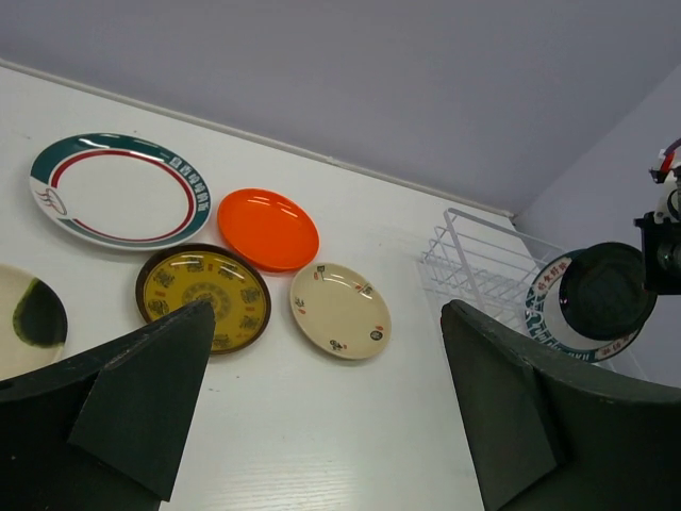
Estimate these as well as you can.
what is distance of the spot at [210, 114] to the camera Roughly 71.6 cm.
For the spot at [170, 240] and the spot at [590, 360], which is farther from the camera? The spot at [590, 360] is further.
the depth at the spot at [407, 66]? The camera is 71.7 cm from the spot at [407, 66].
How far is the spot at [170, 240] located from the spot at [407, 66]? I'd say 49.7 cm.
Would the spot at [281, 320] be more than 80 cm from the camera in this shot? No
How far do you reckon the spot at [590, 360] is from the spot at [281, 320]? roughly 49.4 cm
